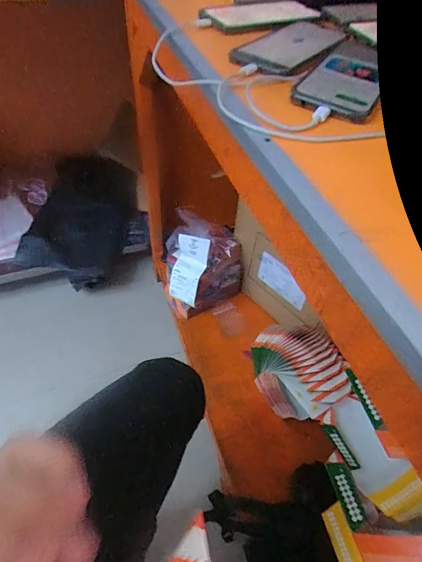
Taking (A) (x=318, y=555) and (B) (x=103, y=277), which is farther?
(B) (x=103, y=277)

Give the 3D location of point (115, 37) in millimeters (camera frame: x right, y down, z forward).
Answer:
(-214, -546, 811)

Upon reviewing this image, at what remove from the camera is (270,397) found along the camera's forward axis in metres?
0.803

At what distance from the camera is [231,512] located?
78.9 centimetres

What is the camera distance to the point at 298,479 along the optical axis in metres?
0.767

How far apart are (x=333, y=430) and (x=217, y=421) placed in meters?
0.327

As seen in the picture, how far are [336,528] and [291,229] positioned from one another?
0.594 meters

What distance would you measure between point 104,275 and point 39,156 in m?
0.443

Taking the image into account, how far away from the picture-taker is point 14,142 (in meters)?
1.155

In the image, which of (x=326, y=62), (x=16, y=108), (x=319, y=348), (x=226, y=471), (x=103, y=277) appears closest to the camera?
(x=326, y=62)

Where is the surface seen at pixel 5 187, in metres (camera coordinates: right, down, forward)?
(-0.757, -0.344, 1.331)

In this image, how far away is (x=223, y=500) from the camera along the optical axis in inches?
32.34

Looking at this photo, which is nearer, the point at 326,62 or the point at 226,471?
the point at 326,62

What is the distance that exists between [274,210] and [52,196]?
85.7 centimetres

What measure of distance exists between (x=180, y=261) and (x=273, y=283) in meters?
0.251

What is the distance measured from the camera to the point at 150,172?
1.188 meters

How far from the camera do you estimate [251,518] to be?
0.763 meters

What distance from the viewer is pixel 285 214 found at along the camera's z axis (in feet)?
2.677

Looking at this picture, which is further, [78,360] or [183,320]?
[78,360]

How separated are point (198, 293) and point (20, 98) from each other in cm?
70.8

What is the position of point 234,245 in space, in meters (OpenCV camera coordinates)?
(0.063, -0.094, 0.971)

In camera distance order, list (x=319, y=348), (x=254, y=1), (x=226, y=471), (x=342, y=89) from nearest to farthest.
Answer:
(x=342, y=89) < (x=254, y=1) < (x=319, y=348) < (x=226, y=471)

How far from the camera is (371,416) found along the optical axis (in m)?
0.620
